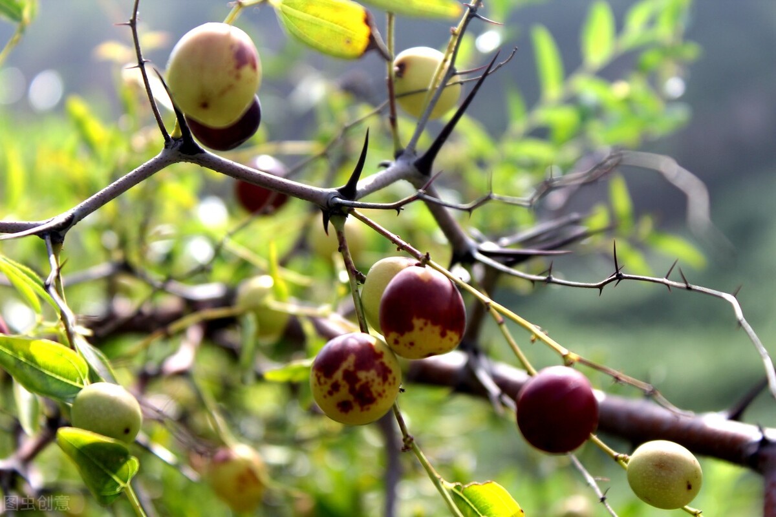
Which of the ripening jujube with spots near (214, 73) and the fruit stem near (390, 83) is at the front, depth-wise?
the ripening jujube with spots

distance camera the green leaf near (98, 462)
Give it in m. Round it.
0.21 meters

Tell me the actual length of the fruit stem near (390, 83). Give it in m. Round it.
0.03 meters

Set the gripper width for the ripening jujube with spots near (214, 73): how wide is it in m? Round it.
0.02 meters

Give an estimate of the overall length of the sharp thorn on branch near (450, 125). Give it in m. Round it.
0.03 meters

